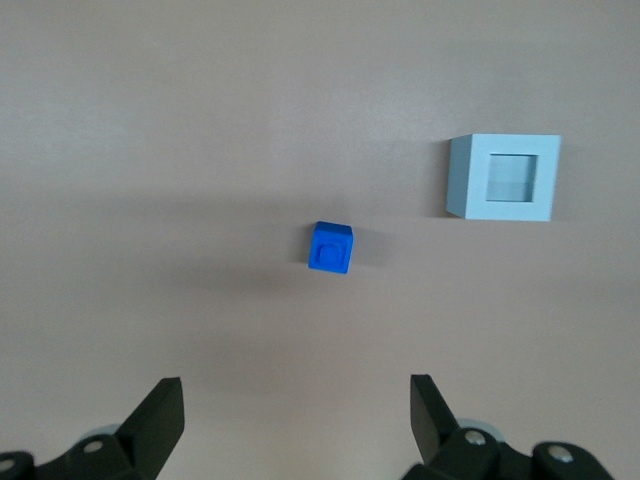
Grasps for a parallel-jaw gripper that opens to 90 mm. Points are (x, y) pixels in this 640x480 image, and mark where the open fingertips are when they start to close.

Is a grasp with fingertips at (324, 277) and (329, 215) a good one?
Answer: Yes

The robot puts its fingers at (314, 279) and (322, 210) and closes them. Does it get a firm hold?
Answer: Yes

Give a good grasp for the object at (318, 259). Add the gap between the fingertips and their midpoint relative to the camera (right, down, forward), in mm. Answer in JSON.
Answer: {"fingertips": [[303, 242], [358, 251]], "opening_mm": 67, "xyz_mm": [8, 8, 460]}

